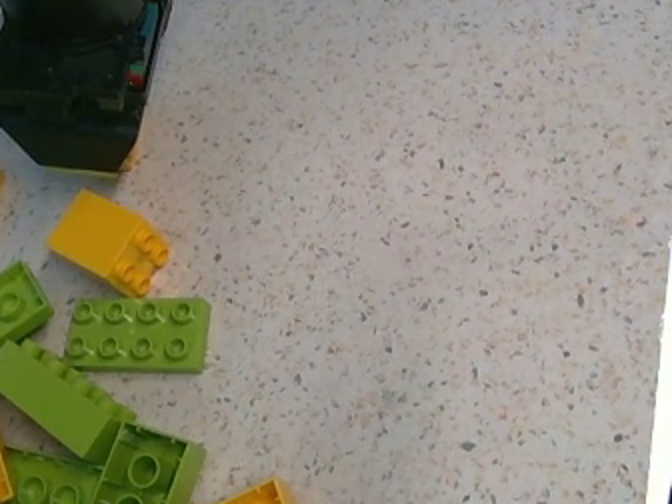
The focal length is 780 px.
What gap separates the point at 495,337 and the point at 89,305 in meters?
0.177

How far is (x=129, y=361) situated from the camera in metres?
0.336

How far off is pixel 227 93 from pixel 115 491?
199 mm

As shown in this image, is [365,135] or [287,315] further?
[365,135]

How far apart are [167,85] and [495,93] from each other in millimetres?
171

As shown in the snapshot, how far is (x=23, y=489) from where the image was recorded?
0.321m

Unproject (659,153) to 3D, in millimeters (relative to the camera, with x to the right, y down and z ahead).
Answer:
(136, -42, 335)

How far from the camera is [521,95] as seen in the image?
36.0 centimetres

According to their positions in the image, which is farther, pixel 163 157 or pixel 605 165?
pixel 163 157

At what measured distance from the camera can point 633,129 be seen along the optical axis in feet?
1.122

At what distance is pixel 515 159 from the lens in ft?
1.140

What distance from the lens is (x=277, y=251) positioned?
35.4cm

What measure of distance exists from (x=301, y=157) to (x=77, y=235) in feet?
0.361

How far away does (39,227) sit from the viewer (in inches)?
15.21

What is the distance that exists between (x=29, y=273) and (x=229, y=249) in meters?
0.092

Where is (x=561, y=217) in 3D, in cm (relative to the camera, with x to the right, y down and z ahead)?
(9.4, -1.5, 33.3)

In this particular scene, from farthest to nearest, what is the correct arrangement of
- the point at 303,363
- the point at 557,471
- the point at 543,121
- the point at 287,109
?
the point at 287,109 → the point at 543,121 → the point at 303,363 → the point at 557,471

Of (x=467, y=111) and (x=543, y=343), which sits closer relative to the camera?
(x=543, y=343)

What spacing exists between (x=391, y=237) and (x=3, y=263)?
0.195 meters

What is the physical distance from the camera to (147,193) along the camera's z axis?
0.381m

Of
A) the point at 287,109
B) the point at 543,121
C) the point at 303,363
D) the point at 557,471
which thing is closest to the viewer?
the point at 557,471

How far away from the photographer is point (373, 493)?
0.304 m

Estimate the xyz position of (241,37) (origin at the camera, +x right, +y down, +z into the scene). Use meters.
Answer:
(-0.051, -0.116, 0.410)
